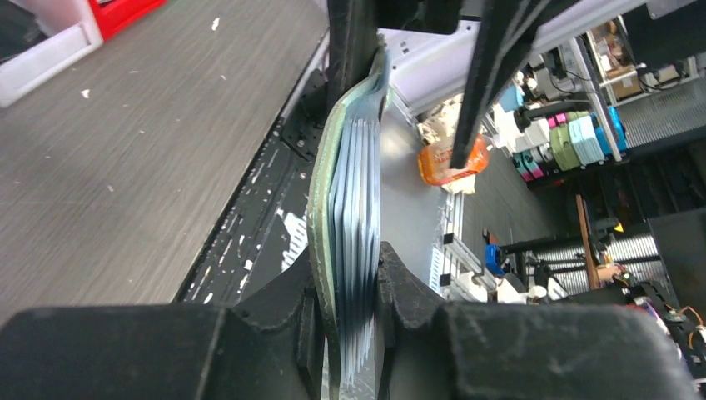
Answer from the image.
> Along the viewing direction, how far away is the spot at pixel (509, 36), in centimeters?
~11.5 cm.
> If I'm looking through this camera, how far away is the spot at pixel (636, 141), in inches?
~173.5 in.
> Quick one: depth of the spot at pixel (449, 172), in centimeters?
~85.6 cm.
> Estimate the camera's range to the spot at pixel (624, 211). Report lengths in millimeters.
~4497 mm.
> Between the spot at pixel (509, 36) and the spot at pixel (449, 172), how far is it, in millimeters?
~762 mm.
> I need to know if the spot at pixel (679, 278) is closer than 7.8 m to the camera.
Yes.
